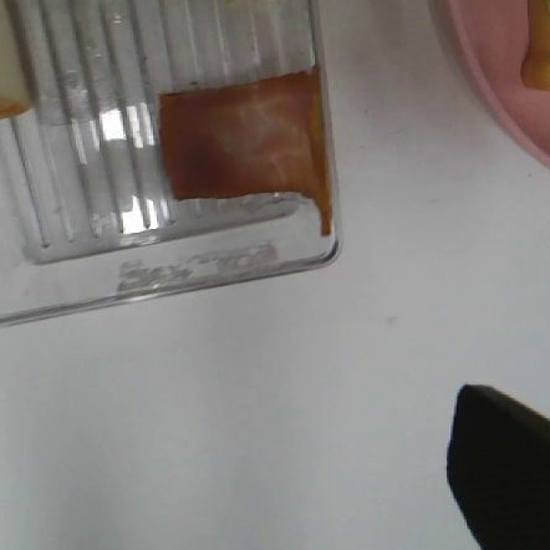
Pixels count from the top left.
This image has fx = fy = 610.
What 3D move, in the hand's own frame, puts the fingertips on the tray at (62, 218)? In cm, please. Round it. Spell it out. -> left six centimetres; up zero centimetres; forward fifteen centimetres
